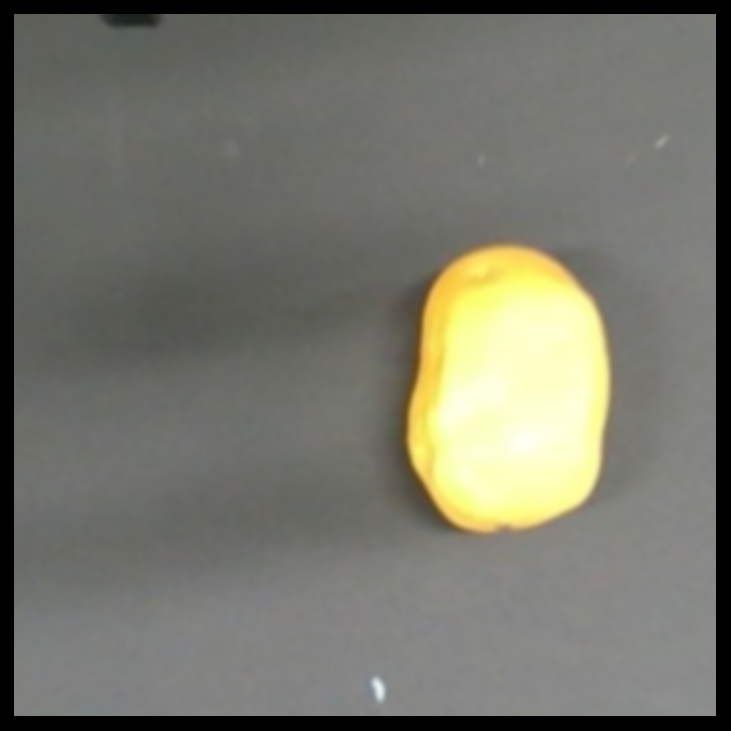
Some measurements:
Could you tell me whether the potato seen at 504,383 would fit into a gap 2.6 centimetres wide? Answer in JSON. {"estimate": false}
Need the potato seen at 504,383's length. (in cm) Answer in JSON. {"estimate_cm": 8.9}
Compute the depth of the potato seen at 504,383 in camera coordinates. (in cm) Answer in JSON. {"estimate_cm": 34.1}
